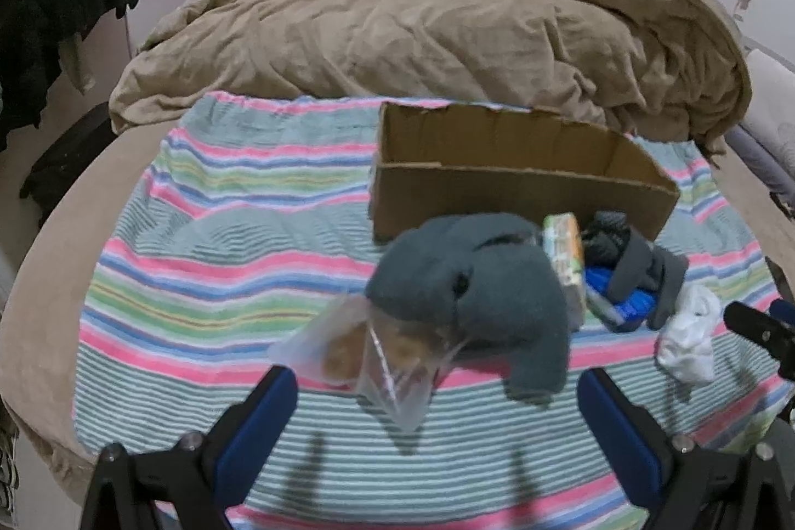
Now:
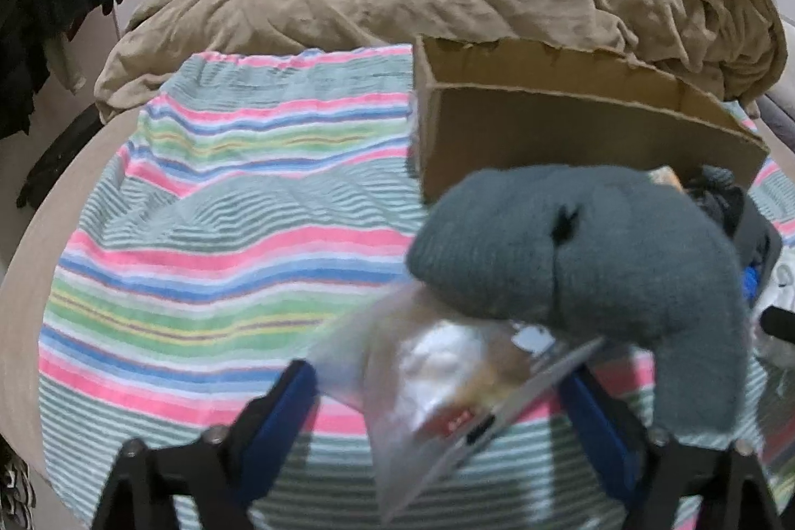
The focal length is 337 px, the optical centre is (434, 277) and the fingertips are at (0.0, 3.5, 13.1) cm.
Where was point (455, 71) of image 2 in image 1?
[412, 133]
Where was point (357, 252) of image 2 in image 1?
[325, 271]
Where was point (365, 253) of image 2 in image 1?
[330, 272]
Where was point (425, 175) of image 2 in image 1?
[374, 222]
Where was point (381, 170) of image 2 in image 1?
[349, 213]
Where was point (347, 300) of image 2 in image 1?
[316, 302]
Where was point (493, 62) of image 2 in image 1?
[445, 123]
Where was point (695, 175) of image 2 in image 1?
[592, 218]
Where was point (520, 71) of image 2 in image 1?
[466, 131]
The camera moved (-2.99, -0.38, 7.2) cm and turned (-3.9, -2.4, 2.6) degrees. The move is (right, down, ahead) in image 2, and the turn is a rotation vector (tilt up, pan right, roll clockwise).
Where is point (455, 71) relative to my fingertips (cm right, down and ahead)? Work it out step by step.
Same point in image 1: (412, 133)
Lens distortion: too large to triangulate
Depth: about 21.5 cm
Right of the camera: about 1.5 cm
Down from the camera: about -15.2 cm
From the fingertips = (right, down, depth) - fingertips = (1.5, -15.2, 21.5) - (0.0, 3.5, 13.1) = (1.5, -18.7, 8.4) cm
Between the fingers? no
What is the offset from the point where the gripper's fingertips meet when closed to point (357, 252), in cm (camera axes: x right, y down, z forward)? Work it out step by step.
Same point in image 1: (325, 271)
Lens distortion: too large to triangulate
Depth: about 14.8 cm
Right of the camera = (x - centre x) * depth / focal length = (357 - 434) * 14.8 / 337 = -3.4 cm
Down from the camera = (y - centre y) * depth / focal length = (252 - 277) * 14.8 / 337 = -1.1 cm
From the fingertips = (right, down, depth) - fingertips = (-3.4, -1.1, 14.8) - (0.0, 3.5, 13.1) = (-3.4, -4.6, 1.7) cm
Between the fingers? no
